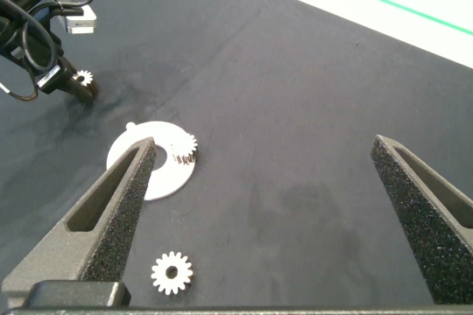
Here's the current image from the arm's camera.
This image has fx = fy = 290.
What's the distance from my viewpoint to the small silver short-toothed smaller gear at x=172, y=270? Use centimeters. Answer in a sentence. In this image, the depth of the small silver short-toothed smaller gear at x=172, y=270 is roughly 37.0cm.
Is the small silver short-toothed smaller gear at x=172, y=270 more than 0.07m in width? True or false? false
